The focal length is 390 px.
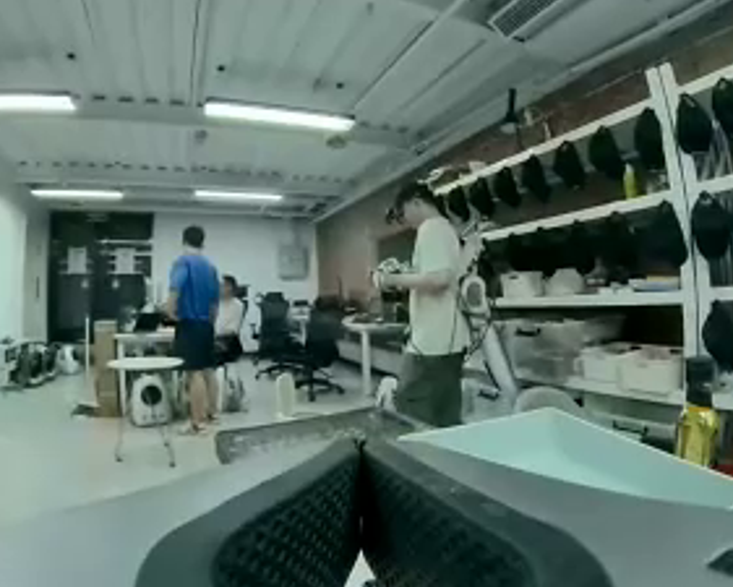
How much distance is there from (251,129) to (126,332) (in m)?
2.595

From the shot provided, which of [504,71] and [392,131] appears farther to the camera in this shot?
[392,131]

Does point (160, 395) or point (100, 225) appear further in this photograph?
point (100, 225)

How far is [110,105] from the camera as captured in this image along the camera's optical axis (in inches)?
124.87

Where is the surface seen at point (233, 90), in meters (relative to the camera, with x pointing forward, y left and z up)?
(3.294, 1.251, 1.898)

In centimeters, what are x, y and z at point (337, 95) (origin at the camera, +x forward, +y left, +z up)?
(355.9, 27.7, 193.8)

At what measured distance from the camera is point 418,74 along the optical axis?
324.5 centimetres

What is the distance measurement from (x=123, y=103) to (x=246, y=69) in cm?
138.3

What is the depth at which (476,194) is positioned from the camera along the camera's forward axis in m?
2.692

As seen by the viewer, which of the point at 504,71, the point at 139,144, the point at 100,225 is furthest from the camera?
the point at 100,225

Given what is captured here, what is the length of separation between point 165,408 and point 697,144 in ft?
14.146

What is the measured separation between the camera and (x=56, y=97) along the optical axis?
2.243 metres

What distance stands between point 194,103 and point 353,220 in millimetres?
2683

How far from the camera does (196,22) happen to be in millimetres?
2280

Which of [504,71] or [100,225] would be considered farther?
[100,225]

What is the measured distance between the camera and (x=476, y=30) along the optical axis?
2.260m

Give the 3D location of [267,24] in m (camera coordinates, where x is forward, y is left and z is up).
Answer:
(2.415, 0.714, 1.929)

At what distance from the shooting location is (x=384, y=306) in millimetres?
5107

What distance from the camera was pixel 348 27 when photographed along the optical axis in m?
2.524

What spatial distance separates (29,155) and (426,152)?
513.5 cm

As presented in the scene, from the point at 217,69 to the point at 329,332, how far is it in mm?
3171

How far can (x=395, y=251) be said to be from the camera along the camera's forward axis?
440.3 centimetres

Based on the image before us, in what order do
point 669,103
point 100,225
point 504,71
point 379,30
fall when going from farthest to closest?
point 100,225 > point 504,71 > point 379,30 > point 669,103
